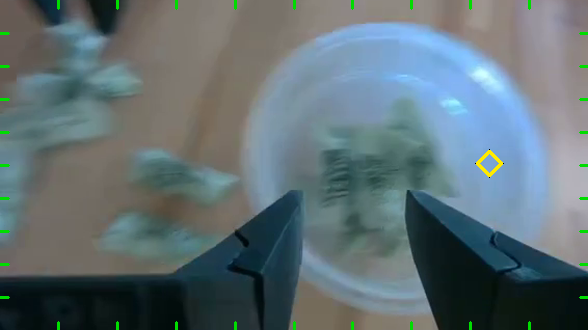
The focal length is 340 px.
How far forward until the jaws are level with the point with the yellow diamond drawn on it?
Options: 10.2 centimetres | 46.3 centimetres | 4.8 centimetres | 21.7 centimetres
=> 4.8 centimetres
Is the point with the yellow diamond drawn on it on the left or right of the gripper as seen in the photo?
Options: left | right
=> right
